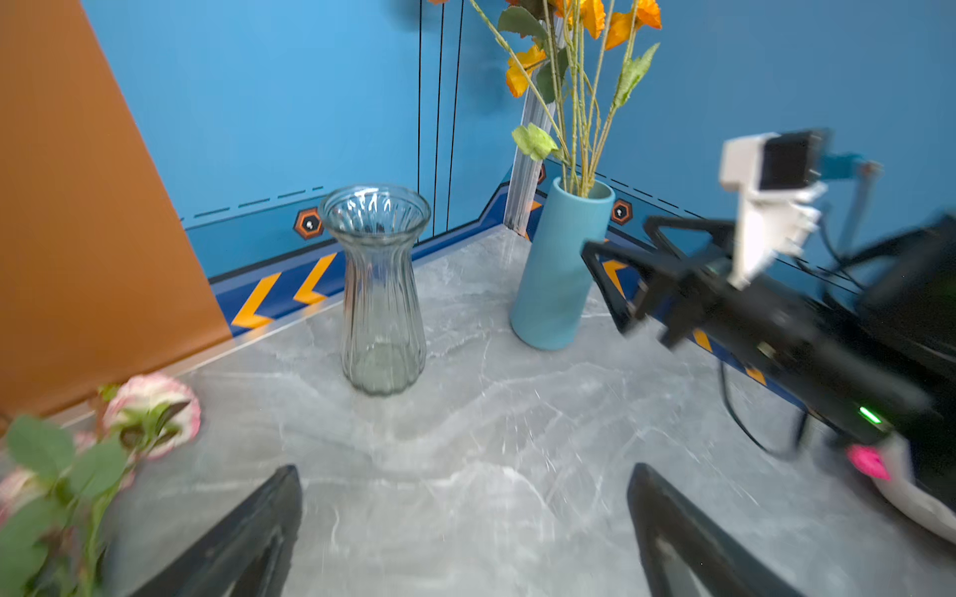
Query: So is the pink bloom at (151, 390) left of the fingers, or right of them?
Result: Left.
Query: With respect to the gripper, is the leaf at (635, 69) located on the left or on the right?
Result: Right.
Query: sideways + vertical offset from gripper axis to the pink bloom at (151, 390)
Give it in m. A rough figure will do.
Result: 0.30 meters left, 0.14 meters down.
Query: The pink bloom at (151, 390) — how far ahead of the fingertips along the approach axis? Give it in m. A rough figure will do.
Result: About 0.19 meters.
